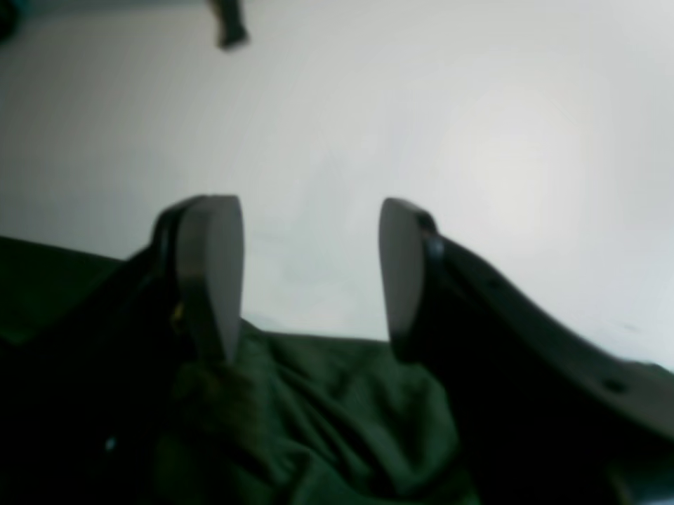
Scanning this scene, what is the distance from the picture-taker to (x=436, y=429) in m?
0.180

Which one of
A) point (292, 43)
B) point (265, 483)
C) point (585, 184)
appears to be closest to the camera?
point (265, 483)

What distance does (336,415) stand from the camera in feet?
0.626

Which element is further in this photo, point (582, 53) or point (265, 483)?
point (582, 53)

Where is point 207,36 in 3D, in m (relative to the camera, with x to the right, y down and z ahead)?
(-0.128, -0.213, 0.370)

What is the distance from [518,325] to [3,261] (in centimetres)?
35.9

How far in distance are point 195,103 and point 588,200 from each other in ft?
0.999

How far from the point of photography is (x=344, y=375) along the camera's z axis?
8.11 inches

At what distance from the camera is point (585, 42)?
289 millimetres

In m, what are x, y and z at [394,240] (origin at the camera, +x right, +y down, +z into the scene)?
(0.015, -0.003, 0.102)

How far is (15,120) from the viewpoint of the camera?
37.1cm

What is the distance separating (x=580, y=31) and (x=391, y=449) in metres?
0.317

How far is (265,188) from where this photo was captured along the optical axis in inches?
10.88

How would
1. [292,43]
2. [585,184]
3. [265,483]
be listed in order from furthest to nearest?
1. [292,43]
2. [585,184]
3. [265,483]

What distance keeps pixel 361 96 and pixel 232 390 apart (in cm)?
23.1

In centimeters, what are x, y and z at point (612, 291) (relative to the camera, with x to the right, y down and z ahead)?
(14.5, 2.1, 21.3)

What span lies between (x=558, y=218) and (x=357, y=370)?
147 mm

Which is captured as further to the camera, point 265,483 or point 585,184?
point 585,184

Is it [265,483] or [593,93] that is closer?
[265,483]

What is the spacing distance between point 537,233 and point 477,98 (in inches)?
4.40

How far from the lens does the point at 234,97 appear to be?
0.325m

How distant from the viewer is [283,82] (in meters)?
0.323

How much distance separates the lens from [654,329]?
0.202 m
